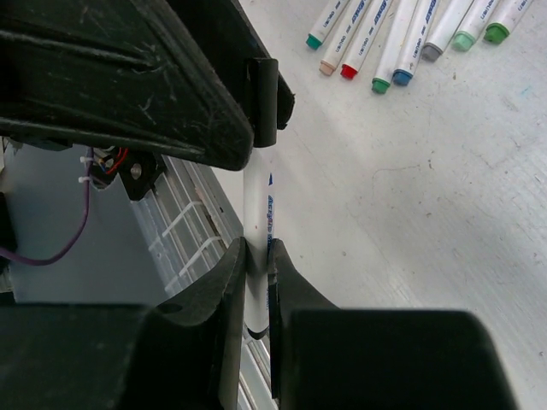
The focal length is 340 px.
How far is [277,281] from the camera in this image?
0.314 ft

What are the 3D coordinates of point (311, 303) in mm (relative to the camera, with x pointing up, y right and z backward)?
(-23, 9, -81)

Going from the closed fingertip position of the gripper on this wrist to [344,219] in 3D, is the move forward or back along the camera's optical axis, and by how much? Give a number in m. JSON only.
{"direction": "forward", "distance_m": 0.104}

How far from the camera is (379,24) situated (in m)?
0.24

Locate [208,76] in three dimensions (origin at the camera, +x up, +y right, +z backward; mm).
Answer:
(35, -17, -87)

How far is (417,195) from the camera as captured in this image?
22.3 centimetres

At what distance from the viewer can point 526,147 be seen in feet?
0.62

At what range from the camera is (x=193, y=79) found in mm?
86

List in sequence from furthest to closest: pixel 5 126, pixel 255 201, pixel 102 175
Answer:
pixel 102 175 > pixel 255 201 > pixel 5 126

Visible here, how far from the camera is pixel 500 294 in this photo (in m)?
0.19

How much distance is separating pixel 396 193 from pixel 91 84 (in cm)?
19.6

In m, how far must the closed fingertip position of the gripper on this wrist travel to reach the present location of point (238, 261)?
0.04

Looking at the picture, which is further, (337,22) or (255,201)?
(337,22)

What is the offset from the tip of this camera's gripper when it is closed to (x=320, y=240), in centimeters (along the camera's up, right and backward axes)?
(-0.8, 4.3, -11.6)

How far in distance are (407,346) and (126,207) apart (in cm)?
44.7

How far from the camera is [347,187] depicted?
25.3cm

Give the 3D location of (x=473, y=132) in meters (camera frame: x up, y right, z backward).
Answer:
(0.048, 0.124, -0.205)

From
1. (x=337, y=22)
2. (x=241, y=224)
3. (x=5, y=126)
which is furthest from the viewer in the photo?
(x=241, y=224)

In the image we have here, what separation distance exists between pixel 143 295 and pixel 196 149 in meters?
0.36

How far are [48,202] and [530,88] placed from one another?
2.190ft

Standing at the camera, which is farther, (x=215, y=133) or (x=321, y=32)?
(x=321, y=32)

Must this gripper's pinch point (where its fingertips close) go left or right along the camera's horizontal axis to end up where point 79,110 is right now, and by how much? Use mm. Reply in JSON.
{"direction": "left", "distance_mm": 49}

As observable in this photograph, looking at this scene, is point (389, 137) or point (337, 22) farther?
point (337, 22)

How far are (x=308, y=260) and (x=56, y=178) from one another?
1.632 feet

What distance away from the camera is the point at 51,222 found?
567mm

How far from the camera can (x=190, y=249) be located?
35.9 centimetres

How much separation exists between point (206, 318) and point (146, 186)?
0.36 meters
